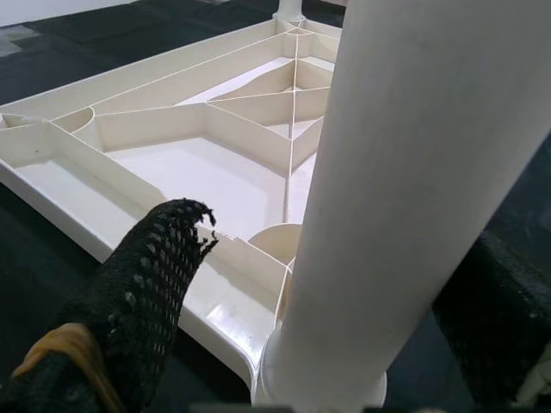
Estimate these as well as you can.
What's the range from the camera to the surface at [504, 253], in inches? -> 2.6 inches.
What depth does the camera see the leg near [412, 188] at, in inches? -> 2.2 inches.
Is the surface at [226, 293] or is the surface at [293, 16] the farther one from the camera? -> The surface at [293, 16].
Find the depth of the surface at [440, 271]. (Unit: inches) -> 2.6 inches.
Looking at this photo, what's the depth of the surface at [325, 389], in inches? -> 3.6 inches.
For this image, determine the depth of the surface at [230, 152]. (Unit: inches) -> 11.3 inches.
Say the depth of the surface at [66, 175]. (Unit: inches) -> 9.7 inches.
